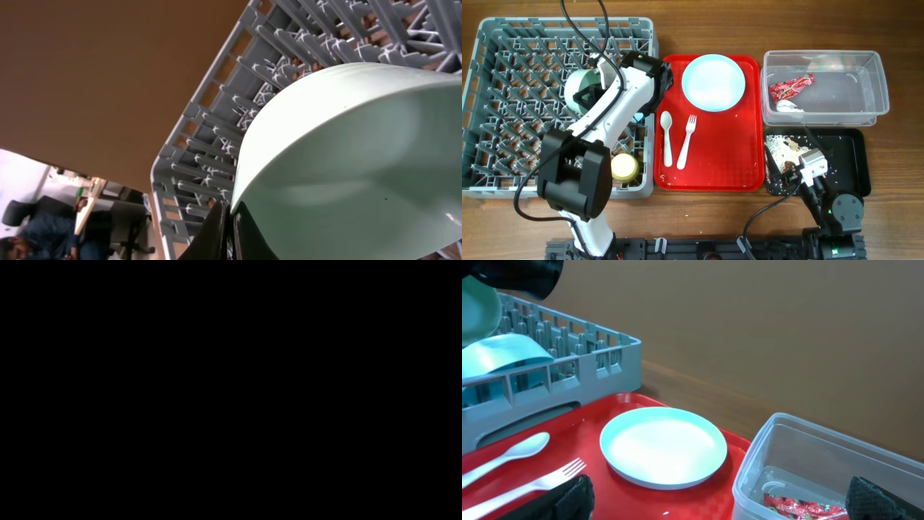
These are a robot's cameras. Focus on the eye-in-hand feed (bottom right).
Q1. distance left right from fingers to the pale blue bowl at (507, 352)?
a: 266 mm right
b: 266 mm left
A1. b

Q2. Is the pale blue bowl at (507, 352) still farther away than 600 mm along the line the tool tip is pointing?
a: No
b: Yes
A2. a

